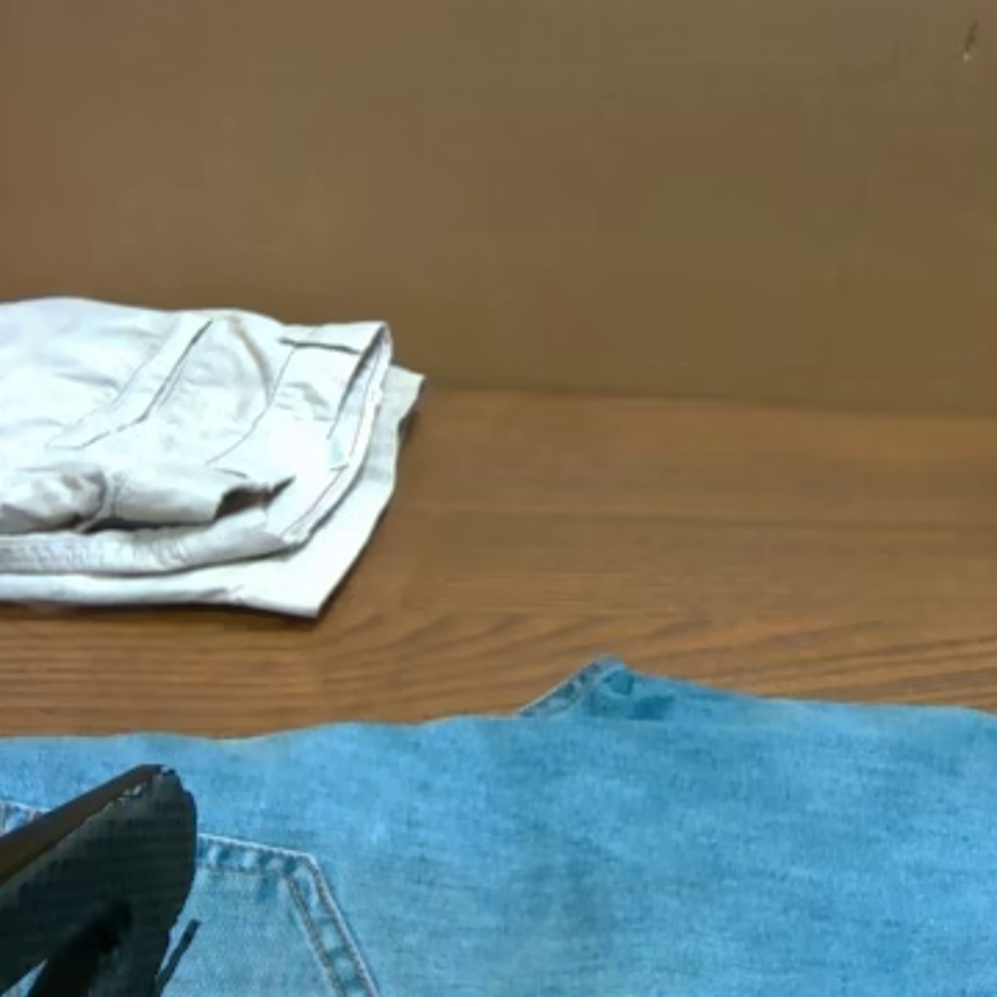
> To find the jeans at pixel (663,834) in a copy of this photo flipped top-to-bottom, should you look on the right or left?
right
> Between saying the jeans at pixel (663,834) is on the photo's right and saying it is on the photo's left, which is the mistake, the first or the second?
the second
